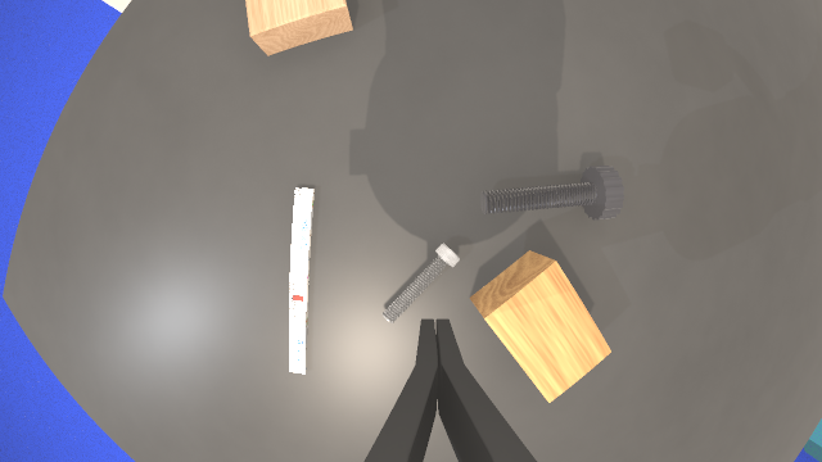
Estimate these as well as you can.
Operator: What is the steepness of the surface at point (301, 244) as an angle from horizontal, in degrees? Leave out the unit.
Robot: 1
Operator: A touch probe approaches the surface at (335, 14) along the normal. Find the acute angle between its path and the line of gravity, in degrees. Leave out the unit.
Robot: 89
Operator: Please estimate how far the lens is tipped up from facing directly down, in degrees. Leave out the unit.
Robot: 5
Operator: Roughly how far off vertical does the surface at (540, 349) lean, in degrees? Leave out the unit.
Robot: 90
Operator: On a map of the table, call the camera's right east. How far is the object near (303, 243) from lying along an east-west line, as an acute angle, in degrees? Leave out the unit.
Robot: 85
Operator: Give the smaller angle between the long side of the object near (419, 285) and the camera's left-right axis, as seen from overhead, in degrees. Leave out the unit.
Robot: 47
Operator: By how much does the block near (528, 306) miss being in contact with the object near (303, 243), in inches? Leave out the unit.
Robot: 3
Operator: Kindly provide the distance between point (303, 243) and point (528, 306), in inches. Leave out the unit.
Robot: 5
